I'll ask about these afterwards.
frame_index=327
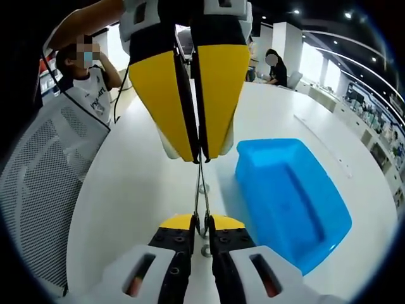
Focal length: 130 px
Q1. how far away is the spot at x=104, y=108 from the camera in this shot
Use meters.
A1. Roughly 0.635 m.

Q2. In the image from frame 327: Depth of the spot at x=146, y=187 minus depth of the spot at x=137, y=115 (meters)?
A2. Around -0.161 m, I think.

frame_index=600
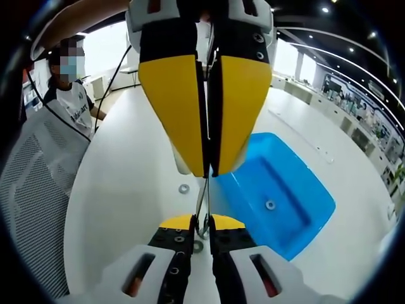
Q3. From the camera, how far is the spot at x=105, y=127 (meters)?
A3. Approximately 0.301 m.

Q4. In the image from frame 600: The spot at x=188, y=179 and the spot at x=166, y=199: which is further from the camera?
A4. It would be the spot at x=188, y=179.

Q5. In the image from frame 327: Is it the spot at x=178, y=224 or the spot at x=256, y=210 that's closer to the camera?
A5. The spot at x=178, y=224, I think.

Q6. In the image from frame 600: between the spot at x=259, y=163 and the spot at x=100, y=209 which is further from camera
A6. The spot at x=259, y=163 is more distant.

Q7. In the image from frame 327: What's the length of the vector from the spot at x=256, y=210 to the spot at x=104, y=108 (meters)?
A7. Roughly 0.920 m in a straight line.

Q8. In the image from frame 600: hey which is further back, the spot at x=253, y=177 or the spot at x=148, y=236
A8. The spot at x=253, y=177 is further.

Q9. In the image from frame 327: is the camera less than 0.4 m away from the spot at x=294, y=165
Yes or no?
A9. Yes

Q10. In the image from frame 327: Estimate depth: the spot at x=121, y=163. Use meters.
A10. Estimated at 0.200 m.

